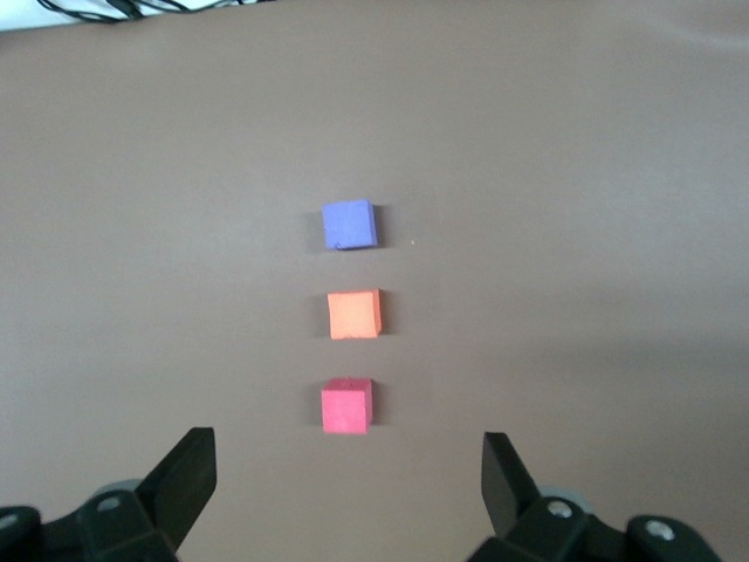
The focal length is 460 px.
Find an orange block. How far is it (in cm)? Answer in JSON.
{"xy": [355, 310], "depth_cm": 59.5}
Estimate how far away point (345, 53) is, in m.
0.634
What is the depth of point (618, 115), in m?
0.597
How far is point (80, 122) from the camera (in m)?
0.688
